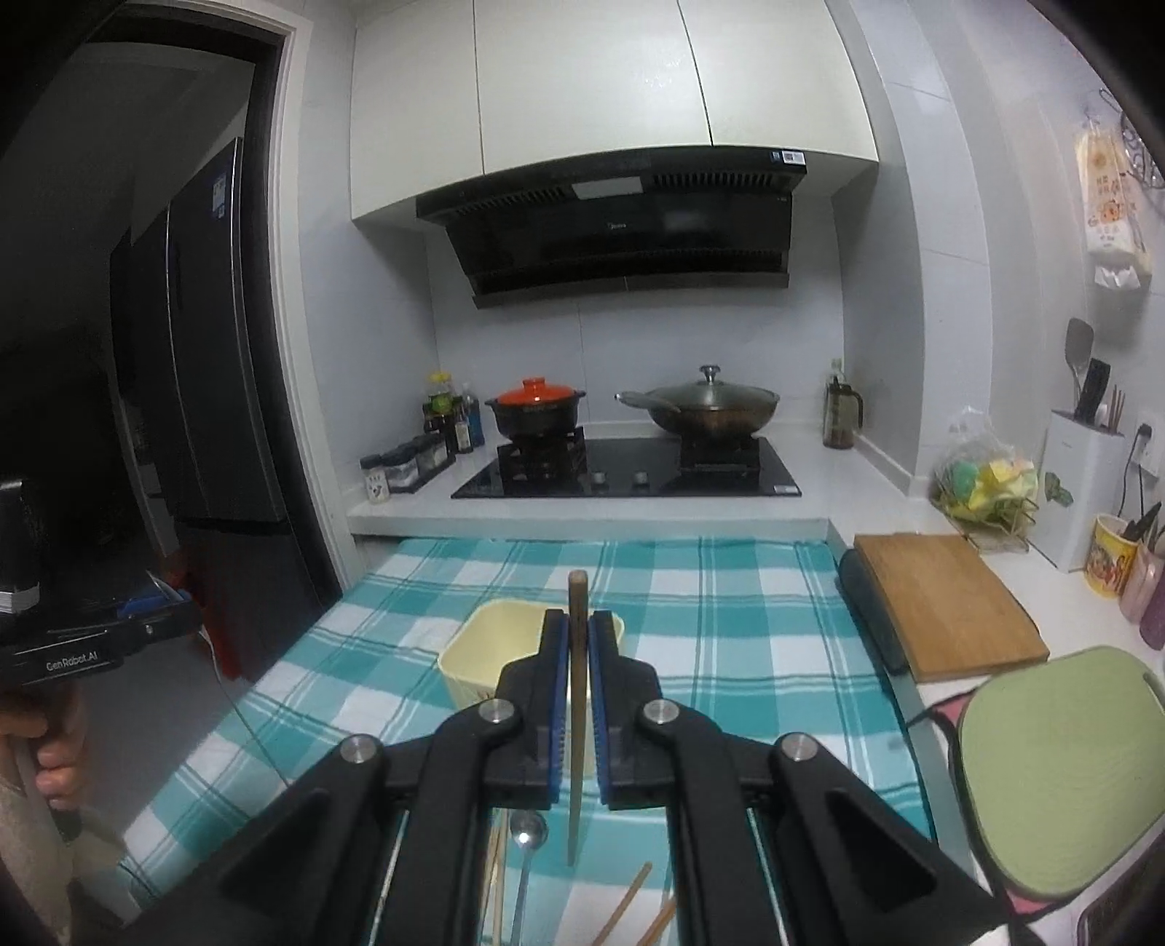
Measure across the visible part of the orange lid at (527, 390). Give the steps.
Real span ≈ 16.7 cm
Endpoints: (500, 394), (568, 386)
Span in pixels = sqrt((568 - 500)^2 + (394 - 386)^2) = 68 px
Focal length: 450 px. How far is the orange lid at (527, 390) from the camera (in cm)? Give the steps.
Distance = focal length * real span / span in pixels = 450 * 16.7 / 68 = 110.5 cm
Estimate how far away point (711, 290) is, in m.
1.107
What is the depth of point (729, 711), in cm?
43.6
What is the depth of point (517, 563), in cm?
79.4
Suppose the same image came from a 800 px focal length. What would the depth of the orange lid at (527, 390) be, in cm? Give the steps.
Distance = focal length * real span / span in pixels = 800 * 16.7 / 68 = 196.5 cm
